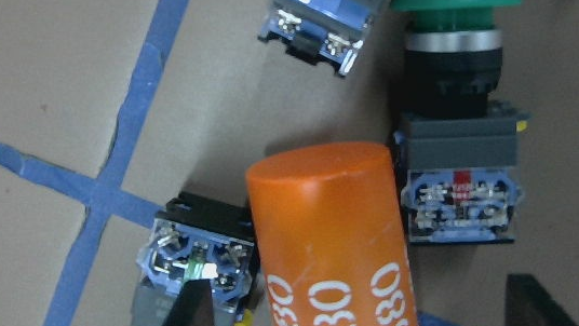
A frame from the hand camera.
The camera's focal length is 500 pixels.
**Question:** In the wrist cam view, is the plain orange cylinder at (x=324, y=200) up or down from where the gripper points, and by how much (centimeters)? Just the number. Count down as positive.
**Answer:** -3.6

**Question:** Is the plain orange cylinder sitting left or right of the fingertips?
**Answer:** left

**Question:** Find the depth of the plain orange cylinder. Give it in centimeters. Just the number.
**Answer:** 13.4

